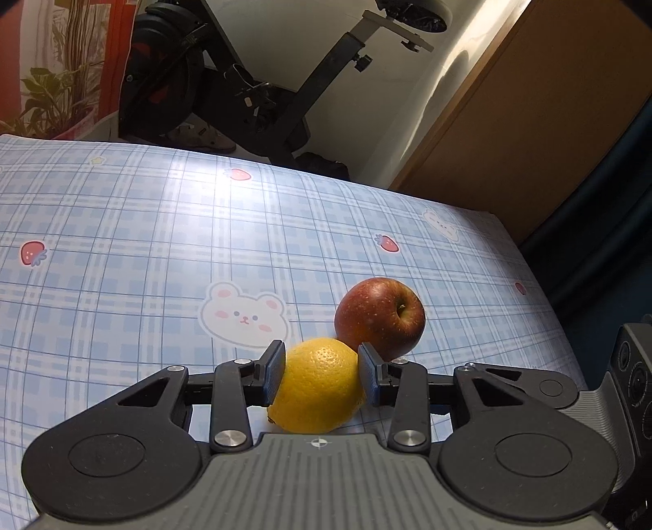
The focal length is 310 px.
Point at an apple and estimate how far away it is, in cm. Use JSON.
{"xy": [381, 312], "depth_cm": 19.8}
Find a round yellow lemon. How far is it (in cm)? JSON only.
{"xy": [320, 392], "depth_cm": 14.1}
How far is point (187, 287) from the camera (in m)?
0.212
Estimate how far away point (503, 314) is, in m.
0.356
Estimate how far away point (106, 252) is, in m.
0.196
